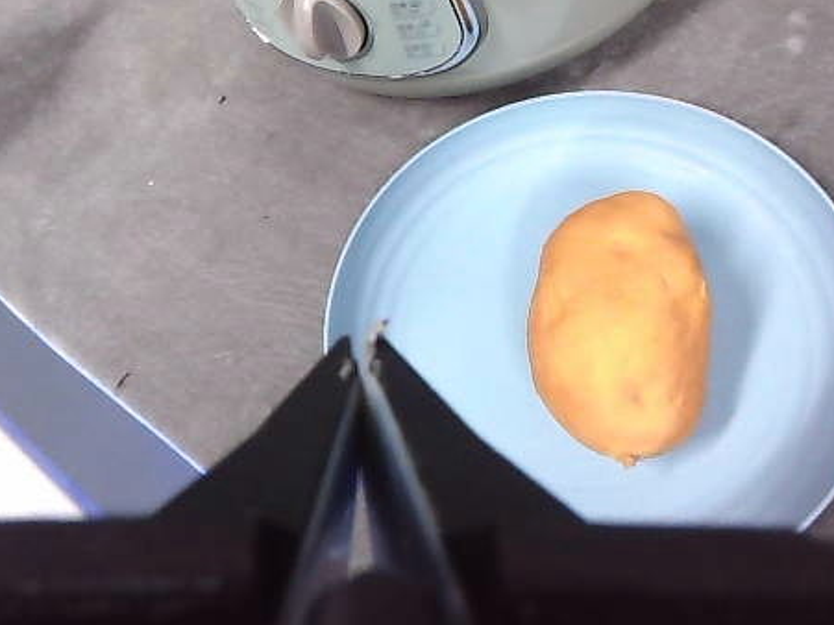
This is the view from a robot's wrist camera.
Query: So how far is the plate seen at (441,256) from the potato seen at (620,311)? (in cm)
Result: 10.5 centimetres
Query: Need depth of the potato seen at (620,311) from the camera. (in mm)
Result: 272 millimetres
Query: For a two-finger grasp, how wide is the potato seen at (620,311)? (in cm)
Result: 5.8 centimetres
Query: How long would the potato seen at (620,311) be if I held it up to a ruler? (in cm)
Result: 9.0 centimetres
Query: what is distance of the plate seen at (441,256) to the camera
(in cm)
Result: 36.3 centimetres
